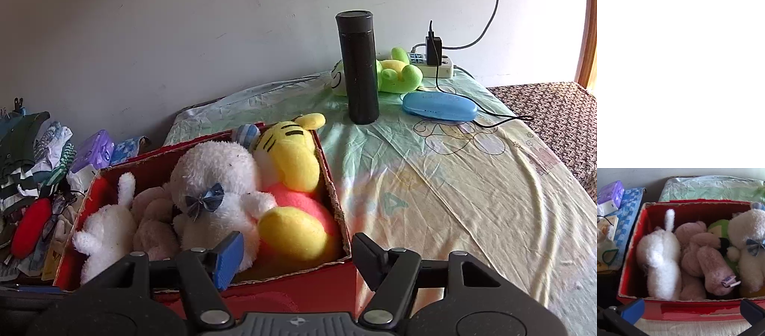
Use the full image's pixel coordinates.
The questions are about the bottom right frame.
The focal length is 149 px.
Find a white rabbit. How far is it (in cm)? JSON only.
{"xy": [659, 260], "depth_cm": 19.4}
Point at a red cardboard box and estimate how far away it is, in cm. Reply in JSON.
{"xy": [699, 311], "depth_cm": 17.6}
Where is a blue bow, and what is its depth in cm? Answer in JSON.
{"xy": [756, 250], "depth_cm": 19.0}
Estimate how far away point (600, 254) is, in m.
0.345
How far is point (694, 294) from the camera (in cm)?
21.3
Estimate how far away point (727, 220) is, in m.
0.271
